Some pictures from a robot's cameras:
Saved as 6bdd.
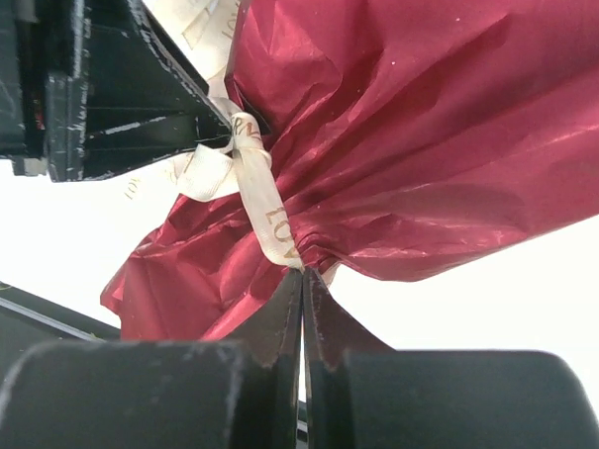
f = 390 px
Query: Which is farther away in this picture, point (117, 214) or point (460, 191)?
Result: point (117, 214)
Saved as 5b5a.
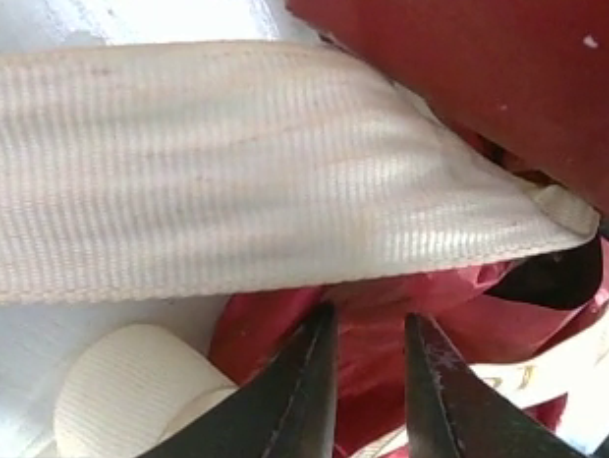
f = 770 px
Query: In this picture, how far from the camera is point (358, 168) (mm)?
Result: 82
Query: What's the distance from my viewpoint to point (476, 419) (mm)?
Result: 89
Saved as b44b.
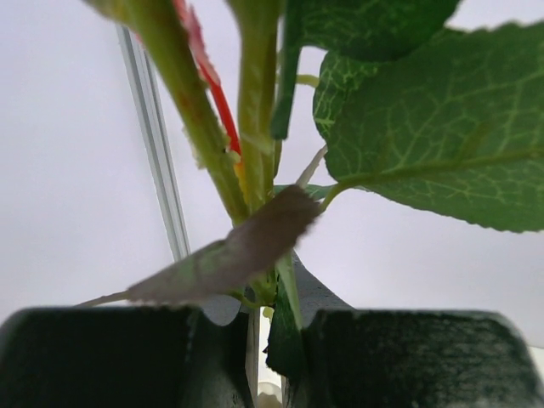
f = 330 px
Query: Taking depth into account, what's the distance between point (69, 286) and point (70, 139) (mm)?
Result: 197
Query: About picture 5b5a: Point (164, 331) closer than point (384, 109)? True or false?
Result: False
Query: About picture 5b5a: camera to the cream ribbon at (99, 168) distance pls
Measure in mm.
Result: 75
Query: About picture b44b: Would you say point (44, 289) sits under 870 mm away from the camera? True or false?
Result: True
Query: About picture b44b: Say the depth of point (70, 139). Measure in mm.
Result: 412
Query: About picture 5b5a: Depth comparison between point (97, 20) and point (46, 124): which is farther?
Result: point (97, 20)
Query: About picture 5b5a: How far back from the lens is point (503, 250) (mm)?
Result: 91
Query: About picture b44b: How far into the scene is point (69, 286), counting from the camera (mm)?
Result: 449
